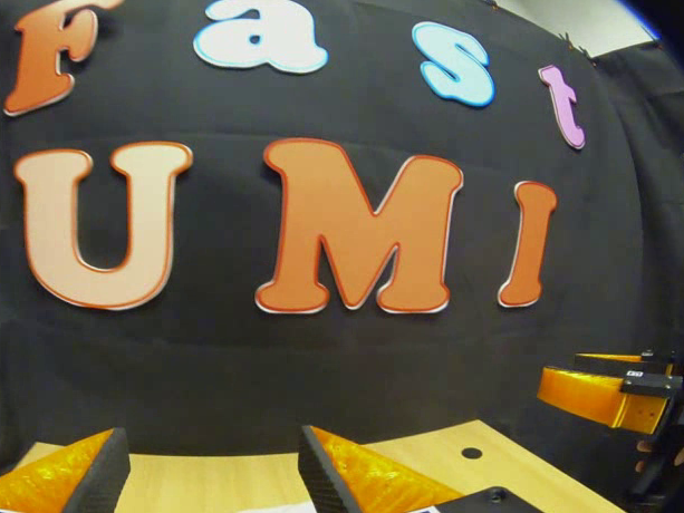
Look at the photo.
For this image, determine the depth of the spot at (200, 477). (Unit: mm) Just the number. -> 434
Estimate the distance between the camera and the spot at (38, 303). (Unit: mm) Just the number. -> 402
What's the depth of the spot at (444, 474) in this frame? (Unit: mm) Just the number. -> 535
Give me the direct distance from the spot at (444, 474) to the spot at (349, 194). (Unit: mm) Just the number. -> 580
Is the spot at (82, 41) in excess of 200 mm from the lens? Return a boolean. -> True
